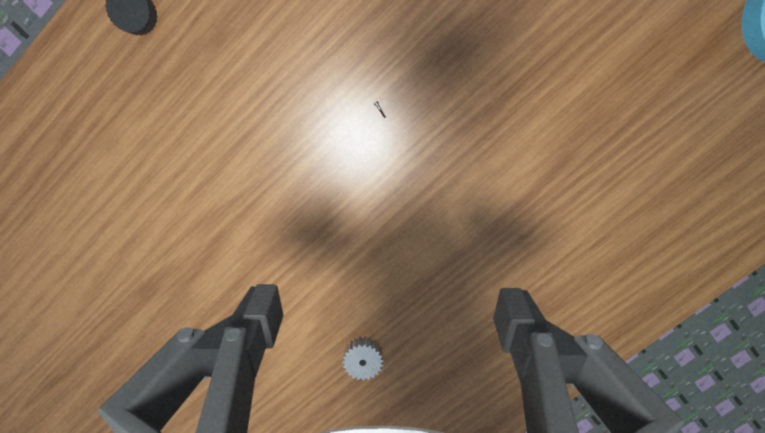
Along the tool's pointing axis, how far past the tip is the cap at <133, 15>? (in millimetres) 251
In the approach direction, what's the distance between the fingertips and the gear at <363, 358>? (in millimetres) 148
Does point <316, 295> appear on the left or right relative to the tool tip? left
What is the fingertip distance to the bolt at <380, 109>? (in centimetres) 24.2
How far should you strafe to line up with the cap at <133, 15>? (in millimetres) left: 219
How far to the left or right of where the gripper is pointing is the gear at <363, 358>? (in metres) left: 0.026
